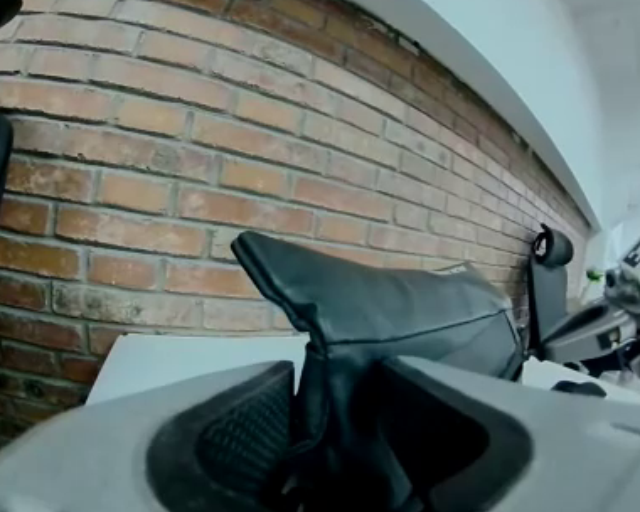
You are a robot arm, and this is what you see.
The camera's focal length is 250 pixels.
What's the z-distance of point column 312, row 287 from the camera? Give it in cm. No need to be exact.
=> It's roughly 10 centimeters from the lens.
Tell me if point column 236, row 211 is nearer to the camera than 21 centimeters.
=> no
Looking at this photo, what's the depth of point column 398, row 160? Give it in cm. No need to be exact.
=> About 52 centimeters from the camera.
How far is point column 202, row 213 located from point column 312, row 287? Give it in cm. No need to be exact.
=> The distance is about 34 centimeters.
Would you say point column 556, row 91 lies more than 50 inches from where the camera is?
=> no
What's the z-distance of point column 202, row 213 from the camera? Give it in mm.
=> Estimated at 378 millimeters.
